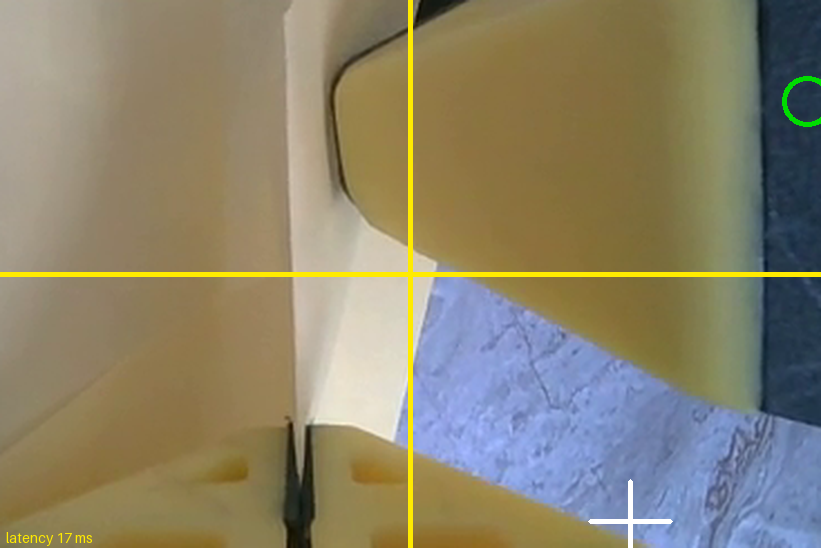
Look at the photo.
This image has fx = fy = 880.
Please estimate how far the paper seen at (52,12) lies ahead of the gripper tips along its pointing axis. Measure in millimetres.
19 mm
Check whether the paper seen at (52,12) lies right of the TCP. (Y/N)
N
